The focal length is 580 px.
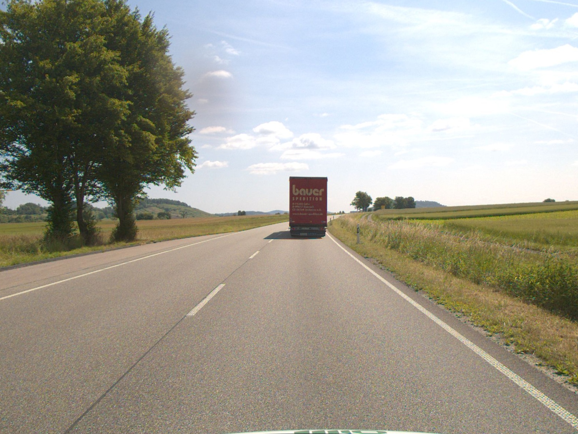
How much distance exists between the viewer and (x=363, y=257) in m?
21.7

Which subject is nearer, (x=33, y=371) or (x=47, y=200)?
(x=33, y=371)

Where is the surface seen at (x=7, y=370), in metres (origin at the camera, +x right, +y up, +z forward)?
(-2.82, -1.47, 5.96)

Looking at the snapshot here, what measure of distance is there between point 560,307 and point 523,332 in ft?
8.69

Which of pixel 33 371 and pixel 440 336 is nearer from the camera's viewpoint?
pixel 33 371

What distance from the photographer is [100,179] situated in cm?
3297

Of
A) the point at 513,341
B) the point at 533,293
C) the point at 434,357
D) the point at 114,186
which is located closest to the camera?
the point at 434,357

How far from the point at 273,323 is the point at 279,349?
62.2 inches

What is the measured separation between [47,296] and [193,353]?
6060 millimetres

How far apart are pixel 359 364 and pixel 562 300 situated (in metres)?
5.57

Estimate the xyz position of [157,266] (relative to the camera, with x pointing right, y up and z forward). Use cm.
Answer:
(-395, -142, 1766)

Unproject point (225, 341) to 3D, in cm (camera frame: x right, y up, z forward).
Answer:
(-77, -144, 708)

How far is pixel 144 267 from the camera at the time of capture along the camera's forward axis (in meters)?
17.6

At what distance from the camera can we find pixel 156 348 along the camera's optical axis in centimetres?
678

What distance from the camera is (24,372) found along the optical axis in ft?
19.4

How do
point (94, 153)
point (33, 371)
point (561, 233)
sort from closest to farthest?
point (33, 371), point (561, 233), point (94, 153)

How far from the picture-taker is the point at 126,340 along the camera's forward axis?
720cm

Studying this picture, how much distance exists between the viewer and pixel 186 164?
135 ft

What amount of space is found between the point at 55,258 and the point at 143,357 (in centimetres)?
1662

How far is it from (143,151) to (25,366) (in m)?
25.8

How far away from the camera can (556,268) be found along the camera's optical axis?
33.7 feet

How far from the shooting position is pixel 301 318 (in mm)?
8810

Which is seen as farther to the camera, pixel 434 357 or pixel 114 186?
pixel 114 186
